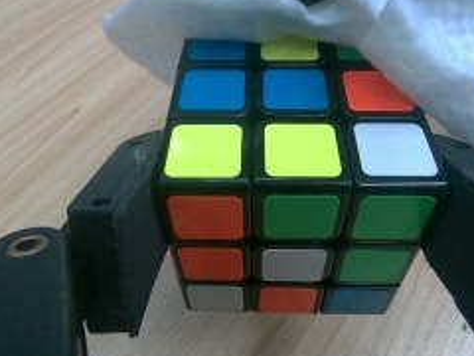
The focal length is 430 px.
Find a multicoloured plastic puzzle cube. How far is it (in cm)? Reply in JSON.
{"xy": [301, 182], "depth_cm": 7.3}
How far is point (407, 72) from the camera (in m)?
0.091
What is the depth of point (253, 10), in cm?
9.1
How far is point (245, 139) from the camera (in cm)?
8.0
